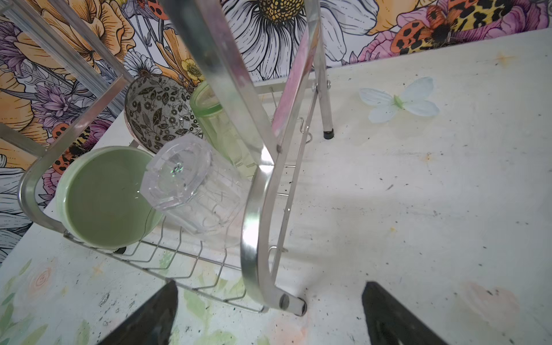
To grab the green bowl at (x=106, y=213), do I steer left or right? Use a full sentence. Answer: Relative to the gripper, the green bowl is on the left.
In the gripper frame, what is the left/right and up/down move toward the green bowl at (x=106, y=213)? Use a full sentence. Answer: To line the gripper up with the green bowl at (x=106, y=213) in its own frame, it should move 186 mm to the left and 42 mm down.
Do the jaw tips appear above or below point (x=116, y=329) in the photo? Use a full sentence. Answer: In the photo, the jaw tips are above point (x=116, y=329).
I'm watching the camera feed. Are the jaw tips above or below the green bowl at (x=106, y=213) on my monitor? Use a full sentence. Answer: In the image, the jaw tips are below the green bowl at (x=106, y=213).
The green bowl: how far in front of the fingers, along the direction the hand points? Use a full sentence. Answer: The axial distance from the jaws to the green bowl is 124 mm.
